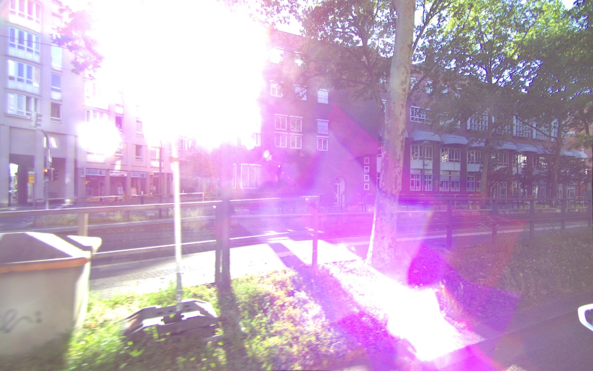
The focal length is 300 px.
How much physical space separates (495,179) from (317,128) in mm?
32346

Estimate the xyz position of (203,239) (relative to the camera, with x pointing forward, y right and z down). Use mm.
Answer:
(8483, -2651, 1388)

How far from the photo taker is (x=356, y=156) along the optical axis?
1416 inches

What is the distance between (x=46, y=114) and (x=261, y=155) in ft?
65.3

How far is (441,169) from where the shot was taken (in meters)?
42.3

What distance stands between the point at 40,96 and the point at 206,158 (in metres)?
22.2

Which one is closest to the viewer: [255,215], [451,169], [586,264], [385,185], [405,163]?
[385,185]

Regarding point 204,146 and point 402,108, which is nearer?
point 402,108

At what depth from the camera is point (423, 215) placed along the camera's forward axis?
17.4 metres

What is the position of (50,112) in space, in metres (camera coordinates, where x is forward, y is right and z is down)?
(30.20, -24.70, -7.21)

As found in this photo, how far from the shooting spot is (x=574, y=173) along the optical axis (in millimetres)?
50228

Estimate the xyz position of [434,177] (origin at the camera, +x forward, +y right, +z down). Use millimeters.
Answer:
(41625, 18626, -1300)

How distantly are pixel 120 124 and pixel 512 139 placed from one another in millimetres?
56471

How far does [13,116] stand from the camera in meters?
26.0

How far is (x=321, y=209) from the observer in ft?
56.1

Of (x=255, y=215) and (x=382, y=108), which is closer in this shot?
(x=382, y=108)

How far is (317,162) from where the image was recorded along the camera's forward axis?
33603mm

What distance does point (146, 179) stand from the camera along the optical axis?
1434 inches

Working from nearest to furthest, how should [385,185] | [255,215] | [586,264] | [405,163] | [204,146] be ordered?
1. [385,185]
2. [586,264]
3. [255,215]
4. [405,163]
5. [204,146]

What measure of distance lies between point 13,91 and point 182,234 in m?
27.8

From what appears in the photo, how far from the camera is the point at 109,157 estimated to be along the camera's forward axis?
108 ft

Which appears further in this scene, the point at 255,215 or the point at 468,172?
the point at 468,172

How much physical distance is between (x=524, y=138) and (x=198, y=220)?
57.9 meters
